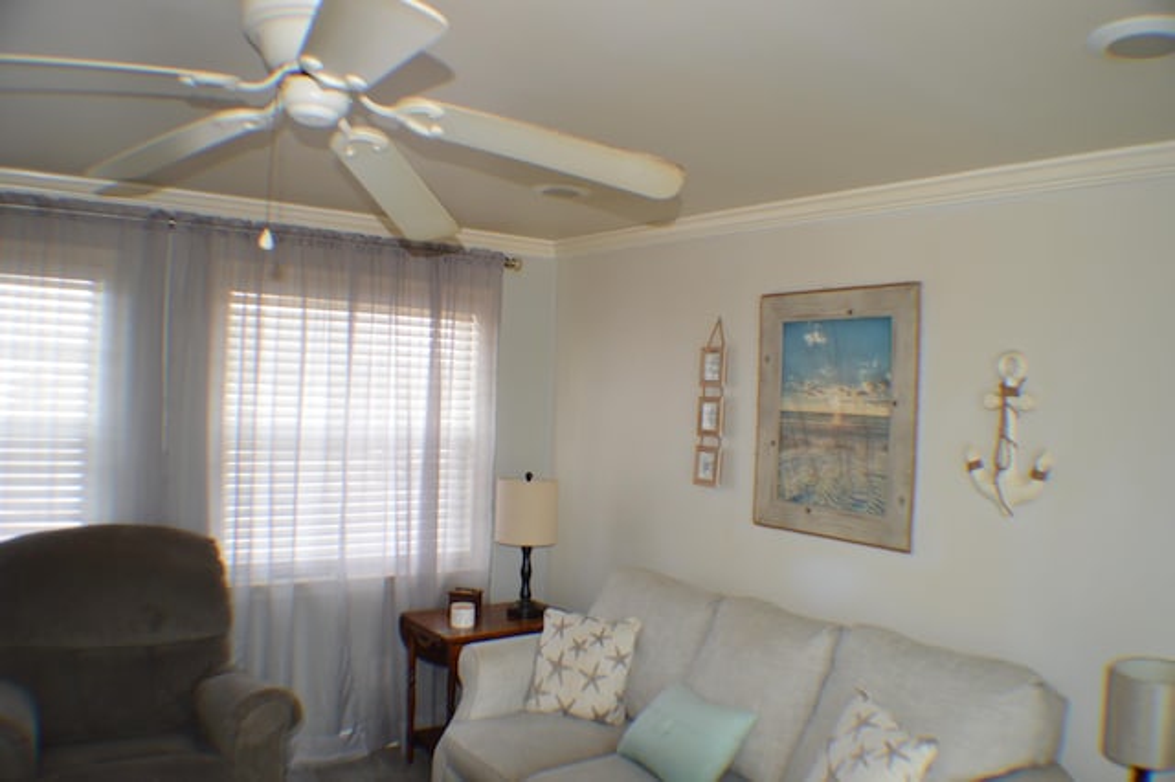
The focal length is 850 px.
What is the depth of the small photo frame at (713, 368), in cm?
375.4
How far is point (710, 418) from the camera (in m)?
3.758
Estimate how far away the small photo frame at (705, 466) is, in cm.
376.4
